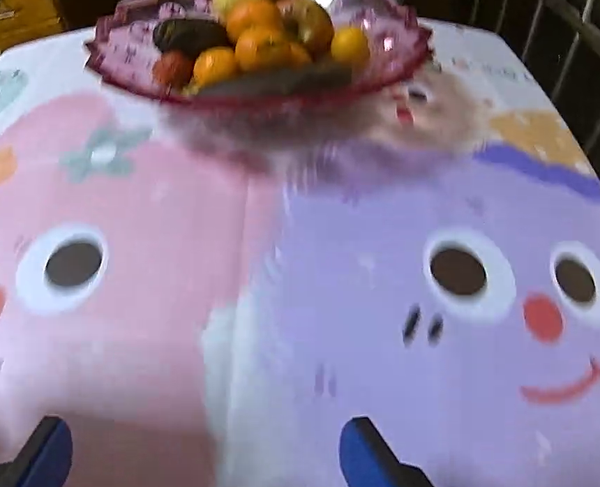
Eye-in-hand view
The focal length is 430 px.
Operator: Is the spot at pixel x=119, y=298 in excess of 10 cm from the lens?
Robot: yep
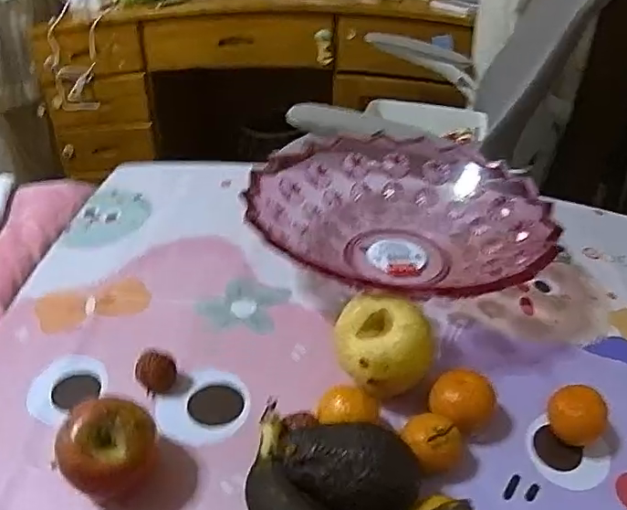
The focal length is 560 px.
Operator: Is the spot at pixel x=488, y=419 in excess of 20 cm from the lens?
Robot: yep
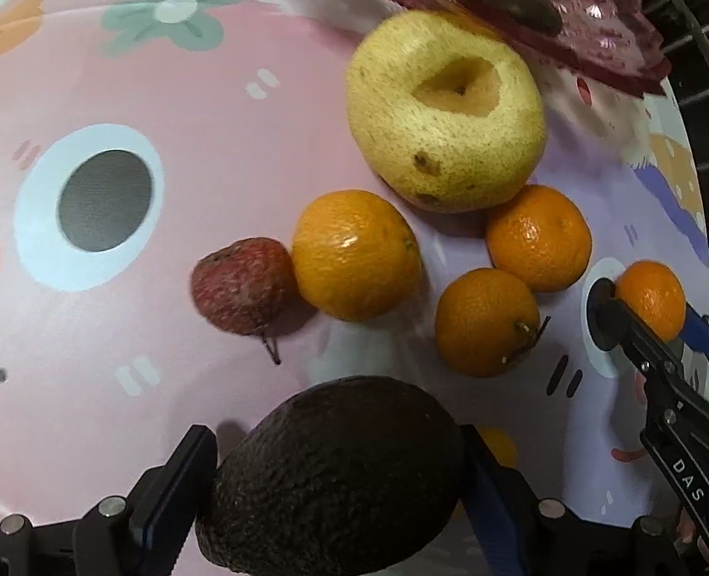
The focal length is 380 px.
Operator: Is the spot at pixel x=246, y=354 in excess of 30 cm from the lens?
Robot: nope
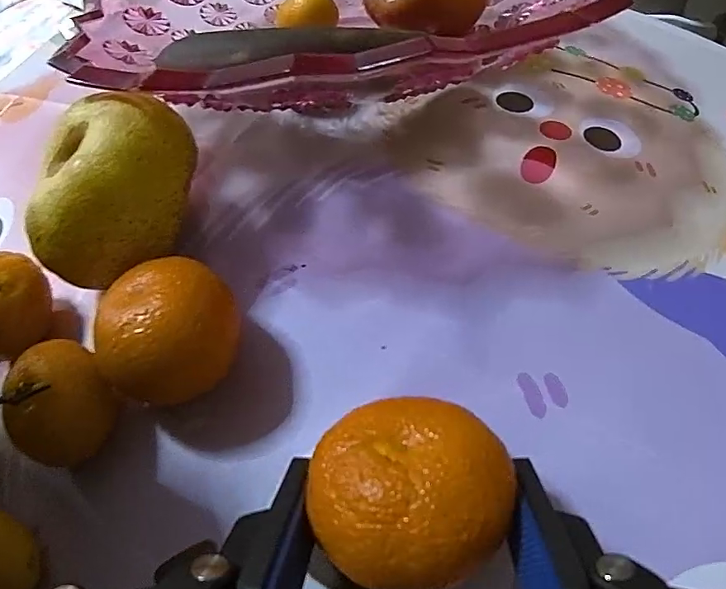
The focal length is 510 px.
Operator: Is the spot at pixel x=457, y=52 in excess of 5 cm from the lens?
Robot: yep
